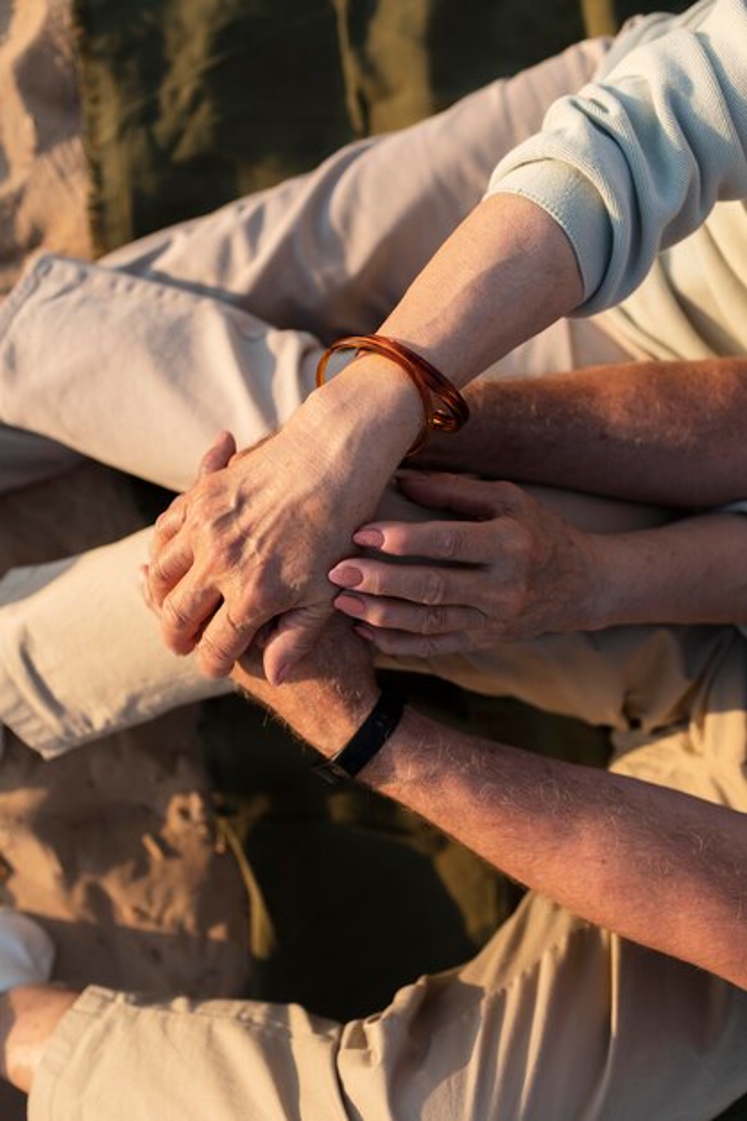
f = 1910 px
wondering how long the copper bangle bracelet at column 416, row 375 is
[m] Tell me briefly.
0.073 metres.
Quick one: depth of the copper bangle bracelet at column 416, row 375? [m] Answer in a sentence.
I'd say 0.919 metres.
Tell me the distance between the camera and the black wristband at column 364, row 740. [m] Tell me briefly.
Somewhere near 0.988 metres.
